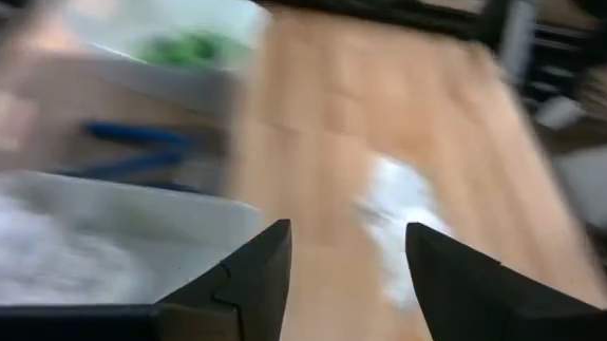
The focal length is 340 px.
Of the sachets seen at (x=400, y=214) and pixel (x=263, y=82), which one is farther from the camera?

pixel (x=263, y=82)

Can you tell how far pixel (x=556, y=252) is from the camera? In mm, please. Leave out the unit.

378

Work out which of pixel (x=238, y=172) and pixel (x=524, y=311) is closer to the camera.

pixel (x=524, y=311)

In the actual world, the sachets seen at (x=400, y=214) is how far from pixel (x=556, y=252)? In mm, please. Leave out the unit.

192

